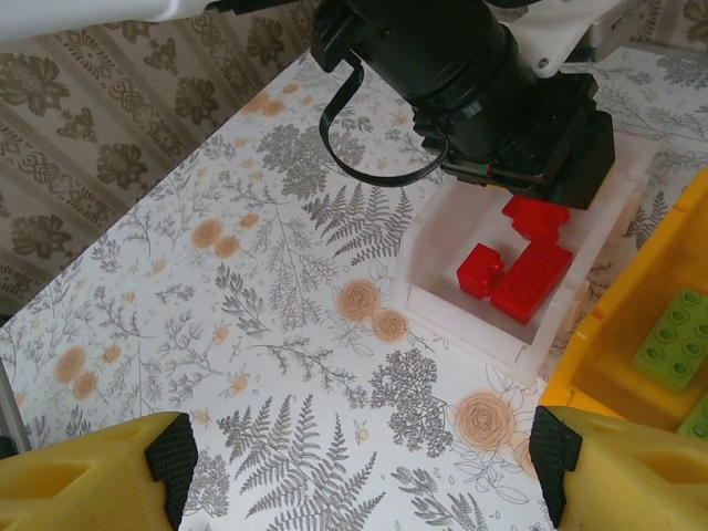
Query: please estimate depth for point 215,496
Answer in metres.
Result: It's 0.34 m away.
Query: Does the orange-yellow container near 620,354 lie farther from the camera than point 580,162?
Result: yes
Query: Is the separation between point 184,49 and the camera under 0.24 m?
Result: no
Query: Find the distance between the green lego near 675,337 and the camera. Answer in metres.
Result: 0.28 m from the camera.
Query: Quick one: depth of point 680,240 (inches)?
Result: About 12 in from the camera.
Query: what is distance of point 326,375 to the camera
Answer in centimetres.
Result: It's about 37 cm away.
